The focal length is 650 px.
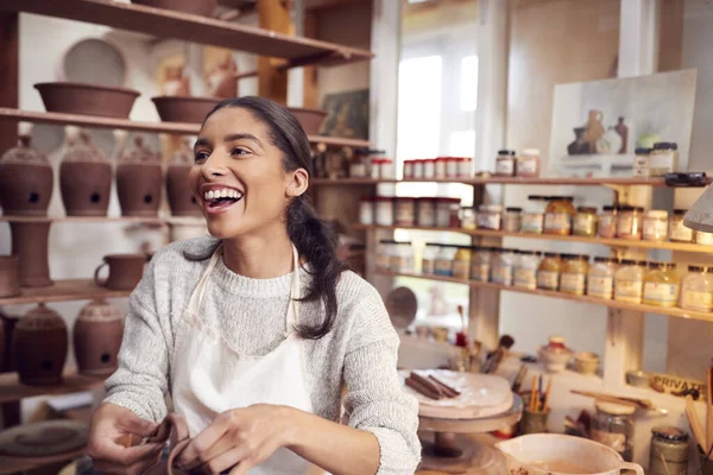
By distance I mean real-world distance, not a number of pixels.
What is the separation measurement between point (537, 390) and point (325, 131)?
1830 millimetres

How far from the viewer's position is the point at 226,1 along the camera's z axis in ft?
11.9

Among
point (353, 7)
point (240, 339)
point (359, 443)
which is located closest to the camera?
point (359, 443)

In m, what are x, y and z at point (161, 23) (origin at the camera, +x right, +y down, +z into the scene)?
(-0.72, -0.79, 2.42)

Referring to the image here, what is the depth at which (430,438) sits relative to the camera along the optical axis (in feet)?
6.56

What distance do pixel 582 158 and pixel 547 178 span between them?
0.70 ft

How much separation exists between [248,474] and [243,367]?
0.68 feet

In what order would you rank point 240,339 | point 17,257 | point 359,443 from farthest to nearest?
point 17,257 → point 240,339 → point 359,443

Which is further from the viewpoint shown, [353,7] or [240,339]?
[353,7]

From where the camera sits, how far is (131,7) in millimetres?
2229

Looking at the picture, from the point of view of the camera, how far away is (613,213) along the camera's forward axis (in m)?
2.14

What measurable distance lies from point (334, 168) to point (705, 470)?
1.99 m

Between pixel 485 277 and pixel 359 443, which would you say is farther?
pixel 485 277

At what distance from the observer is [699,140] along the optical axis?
2.13 meters

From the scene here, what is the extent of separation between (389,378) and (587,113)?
157cm

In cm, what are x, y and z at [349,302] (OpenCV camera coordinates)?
(-1, 13, 133)

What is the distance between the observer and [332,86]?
3539 millimetres

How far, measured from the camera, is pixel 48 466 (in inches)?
106

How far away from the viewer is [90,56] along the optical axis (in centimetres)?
403

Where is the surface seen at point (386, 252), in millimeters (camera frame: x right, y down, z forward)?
(134, 66, 2889)

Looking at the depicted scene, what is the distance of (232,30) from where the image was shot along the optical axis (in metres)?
2.48

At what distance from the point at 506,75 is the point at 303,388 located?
6.14ft
